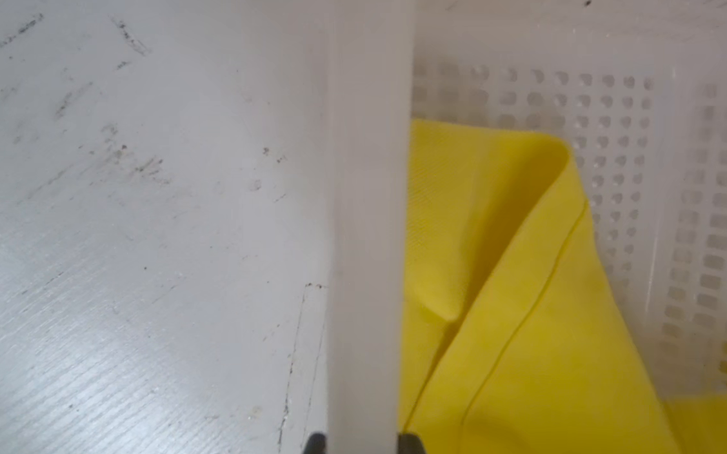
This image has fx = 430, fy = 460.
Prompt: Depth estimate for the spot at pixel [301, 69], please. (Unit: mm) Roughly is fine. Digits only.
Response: 173

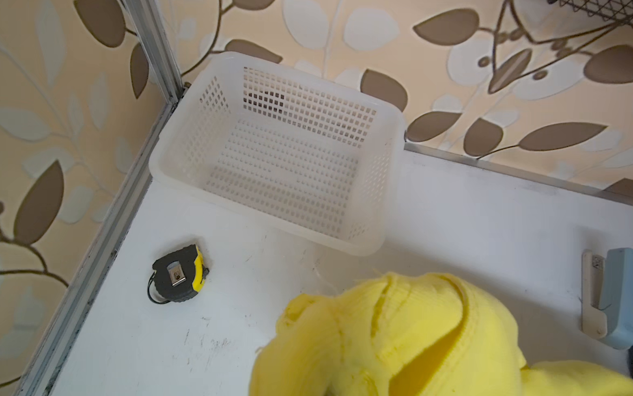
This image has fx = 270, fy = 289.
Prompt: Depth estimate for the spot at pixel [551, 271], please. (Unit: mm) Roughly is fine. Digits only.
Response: 520

